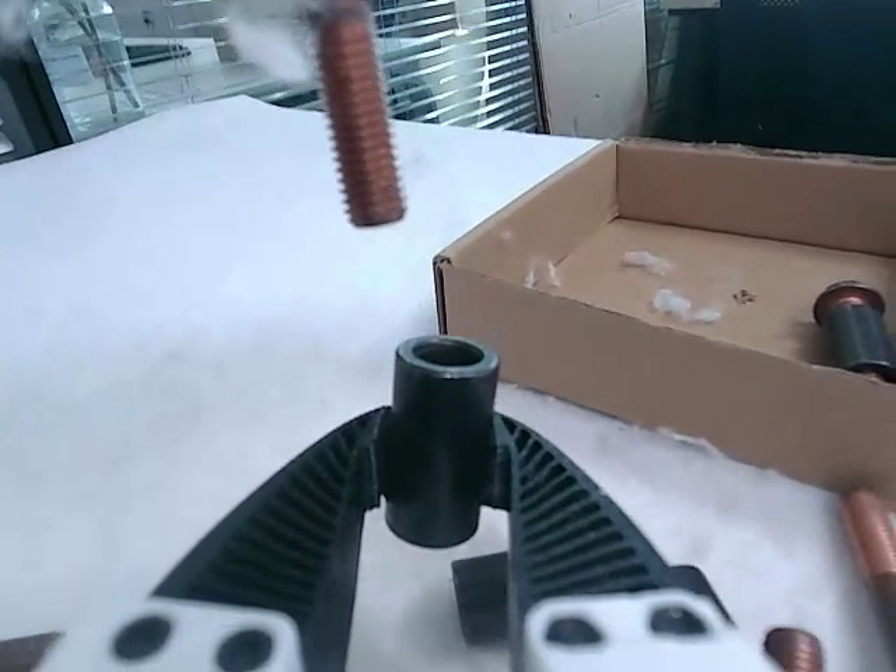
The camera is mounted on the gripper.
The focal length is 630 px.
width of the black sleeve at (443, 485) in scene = 0.9 in.
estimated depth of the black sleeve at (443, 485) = 4.8 in.
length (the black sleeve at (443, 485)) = 1.7 in.
